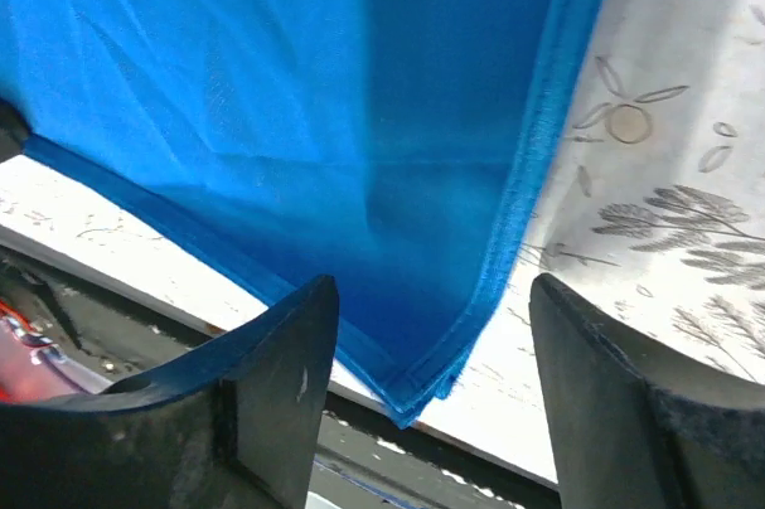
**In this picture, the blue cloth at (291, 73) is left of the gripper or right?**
left

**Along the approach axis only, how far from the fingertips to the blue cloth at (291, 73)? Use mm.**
~45 millimetres

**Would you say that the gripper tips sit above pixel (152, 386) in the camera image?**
yes

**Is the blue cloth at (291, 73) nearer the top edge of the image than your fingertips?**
yes

